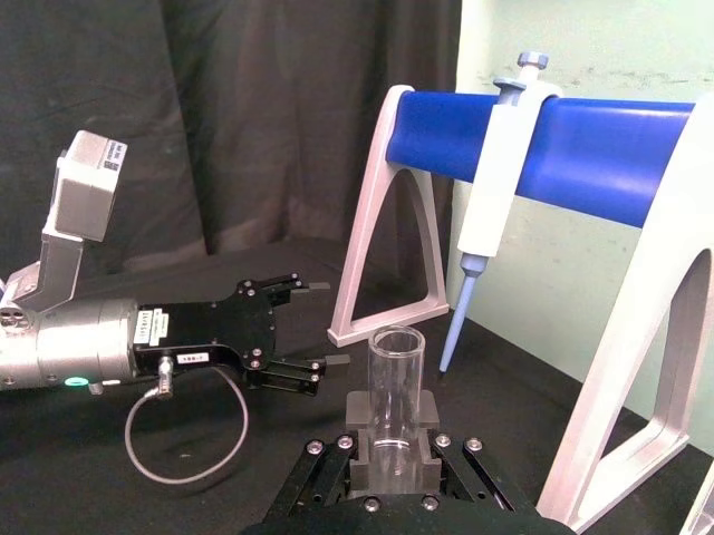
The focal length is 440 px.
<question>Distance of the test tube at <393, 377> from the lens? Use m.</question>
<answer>The camera is 0.141 m from the test tube at <393, 377>.</answer>
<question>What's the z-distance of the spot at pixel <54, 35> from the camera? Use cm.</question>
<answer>Depth: 53.4 cm.</answer>
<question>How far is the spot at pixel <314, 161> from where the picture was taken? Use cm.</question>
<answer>Roughly 76.9 cm from the viewpoint.</answer>
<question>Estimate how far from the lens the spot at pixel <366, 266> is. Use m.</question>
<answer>The spot at pixel <366, 266> sits about 0.696 m away.</answer>
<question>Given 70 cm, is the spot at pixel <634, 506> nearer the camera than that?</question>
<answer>Yep</answer>
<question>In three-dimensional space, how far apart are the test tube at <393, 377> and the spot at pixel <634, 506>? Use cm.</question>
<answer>I'd say 30.0 cm.</answer>
